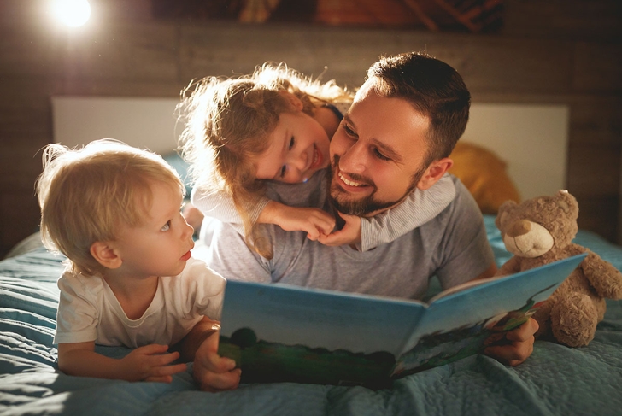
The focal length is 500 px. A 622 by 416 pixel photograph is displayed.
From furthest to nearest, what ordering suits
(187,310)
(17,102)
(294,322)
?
(17,102) > (187,310) > (294,322)

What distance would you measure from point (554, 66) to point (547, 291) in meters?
2.32

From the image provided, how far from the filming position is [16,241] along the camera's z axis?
2527mm

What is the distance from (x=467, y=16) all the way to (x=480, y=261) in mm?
1956

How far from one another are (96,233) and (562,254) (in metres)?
0.93

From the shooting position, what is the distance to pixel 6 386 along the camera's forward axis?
29.4 inches

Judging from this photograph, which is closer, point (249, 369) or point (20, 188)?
point (249, 369)

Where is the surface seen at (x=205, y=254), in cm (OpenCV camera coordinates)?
(-30, 13, 143)

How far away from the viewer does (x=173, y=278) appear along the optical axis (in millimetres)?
1015

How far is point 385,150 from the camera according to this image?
1046 mm

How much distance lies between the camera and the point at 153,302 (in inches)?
38.5

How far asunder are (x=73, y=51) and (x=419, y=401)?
238 cm

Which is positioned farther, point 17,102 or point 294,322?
point 17,102

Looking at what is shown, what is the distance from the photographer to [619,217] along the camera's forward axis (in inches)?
115

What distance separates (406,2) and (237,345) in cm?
242

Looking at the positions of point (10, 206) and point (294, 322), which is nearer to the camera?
point (294, 322)

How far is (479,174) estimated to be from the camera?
7.71 feet

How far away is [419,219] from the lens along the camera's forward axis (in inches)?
44.0

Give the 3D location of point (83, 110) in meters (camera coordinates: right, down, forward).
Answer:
(-1.10, -0.47, 2.41)

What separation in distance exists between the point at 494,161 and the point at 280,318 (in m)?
2.05

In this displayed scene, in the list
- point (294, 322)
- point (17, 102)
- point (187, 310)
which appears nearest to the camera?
point (294, 322)

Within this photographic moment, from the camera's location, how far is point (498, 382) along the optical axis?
2.73ft

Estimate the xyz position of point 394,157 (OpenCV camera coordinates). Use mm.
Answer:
(175, -106, 1055)
